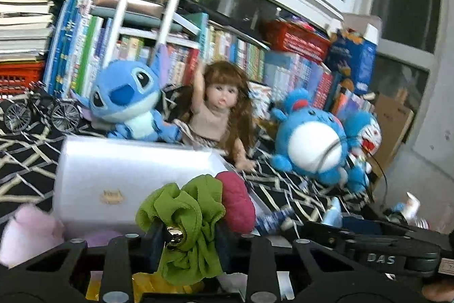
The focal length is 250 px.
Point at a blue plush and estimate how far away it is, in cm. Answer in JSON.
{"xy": [126, 90], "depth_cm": 44.5}
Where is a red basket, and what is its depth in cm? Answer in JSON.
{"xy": [6, 79], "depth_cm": 41.9}
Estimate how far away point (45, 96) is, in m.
0.457
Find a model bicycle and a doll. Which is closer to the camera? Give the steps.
Model bicycle: pixel (62, 114), depth ≈ 48.5 cm
Doll: pixel (218, 117), depth ≈ 56.4 cm
Depths: 48.5 < 56.4
Answer: model bicycle
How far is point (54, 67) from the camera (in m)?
0.470
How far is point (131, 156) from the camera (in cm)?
45.5
